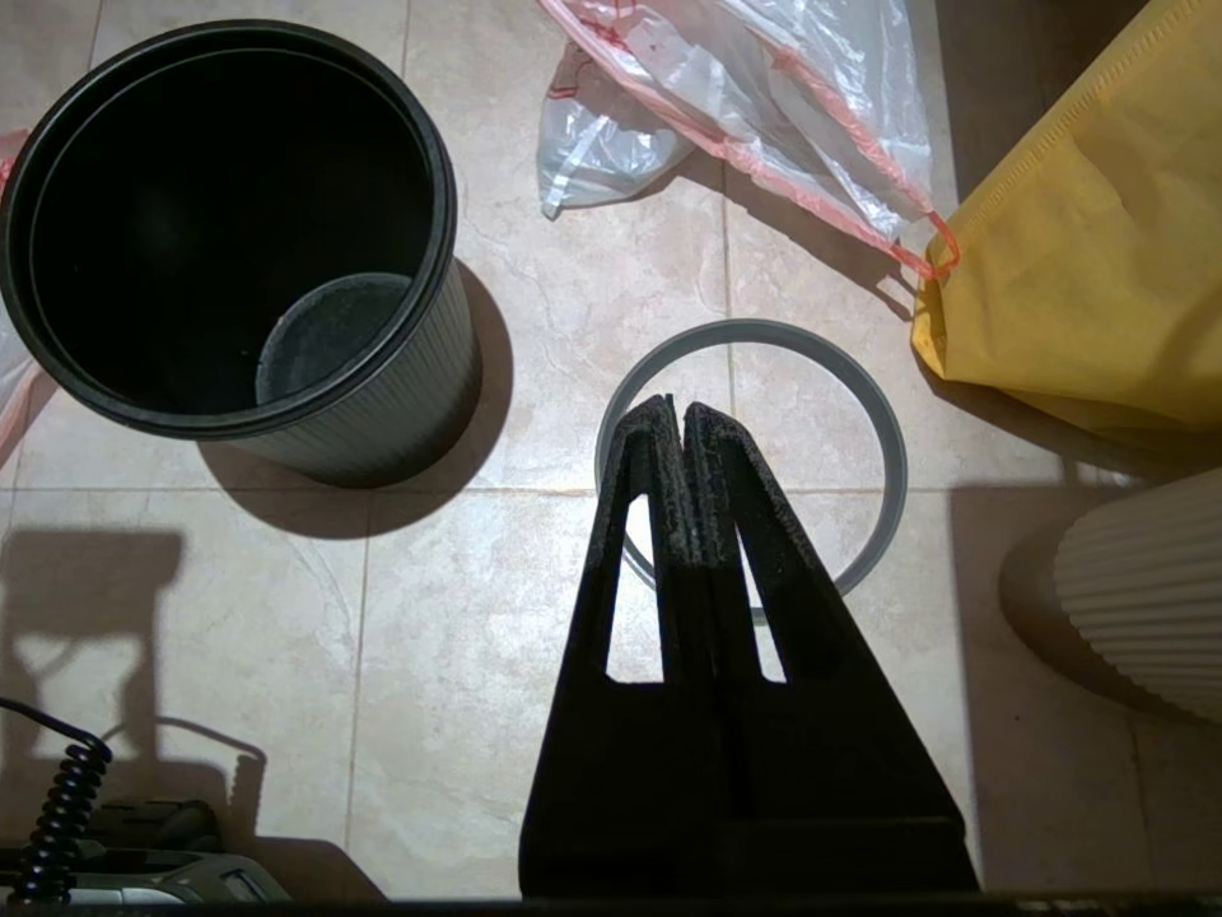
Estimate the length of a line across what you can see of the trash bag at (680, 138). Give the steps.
True span ~ 31.9 cm
Edge pixels: (540, 138), (927, 138)
Span in pixels = 927 - 540 = 387 px
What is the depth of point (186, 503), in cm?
67.4
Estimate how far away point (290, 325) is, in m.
0.698
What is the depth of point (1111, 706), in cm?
62.9
